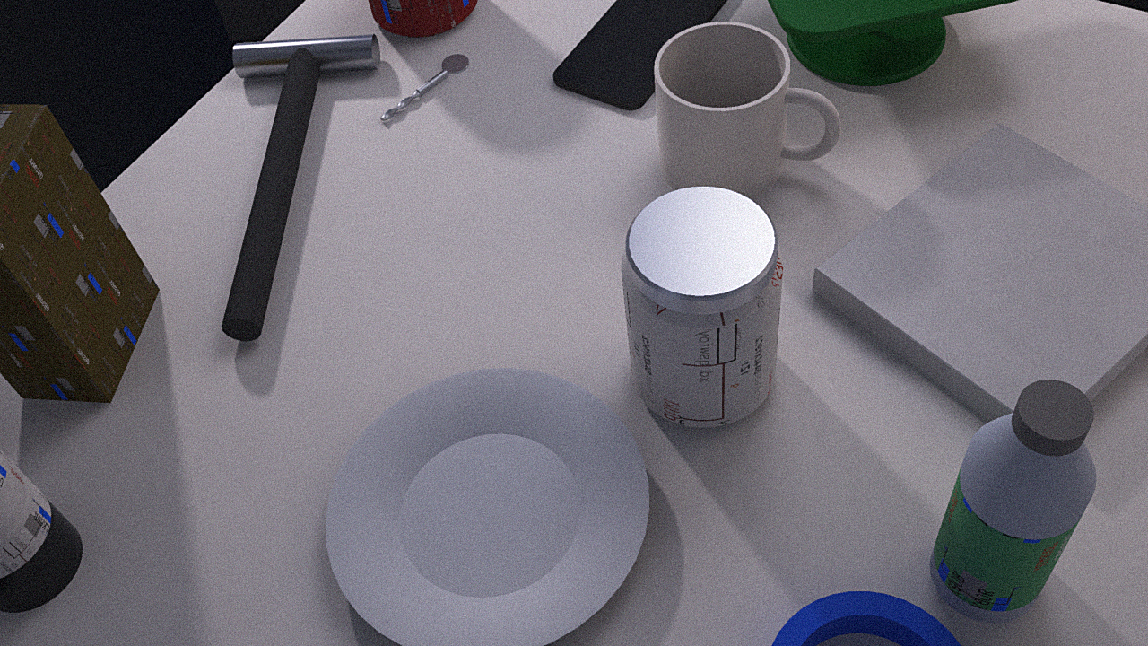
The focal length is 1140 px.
Prompt: depth check: the coin near [456, 64] beyond the jar near [702, 305]? (Y/N)
Response: Y

Prompt: Please report the distance between the lens and the point at [757, 238]. Answer in inches.
Response: 23.4

Prompt: How far from the camera would you say the point at [1010, 5] is, in inches?
Response: 34.3

Prompt: How far from the camera would you say the plate near [487, 511] is, in inches?
Response: 25.5

Prompt: How much distance separates the camera from the point at [1127, 286], in inches?
Response: 26.6

